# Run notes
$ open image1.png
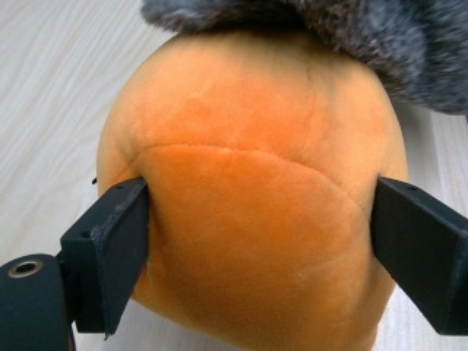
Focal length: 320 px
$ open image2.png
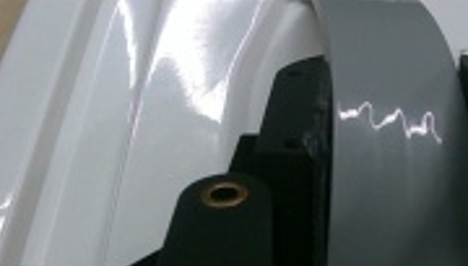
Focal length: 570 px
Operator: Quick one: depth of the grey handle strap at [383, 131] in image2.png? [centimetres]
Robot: 8.5
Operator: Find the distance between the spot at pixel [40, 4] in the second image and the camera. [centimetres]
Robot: 16.9
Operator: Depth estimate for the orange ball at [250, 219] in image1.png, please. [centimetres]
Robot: 7.9
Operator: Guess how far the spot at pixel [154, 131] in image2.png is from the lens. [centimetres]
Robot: 15.7
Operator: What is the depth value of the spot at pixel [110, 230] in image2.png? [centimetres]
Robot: 13.7
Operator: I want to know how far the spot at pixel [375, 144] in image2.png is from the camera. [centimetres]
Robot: 8.4
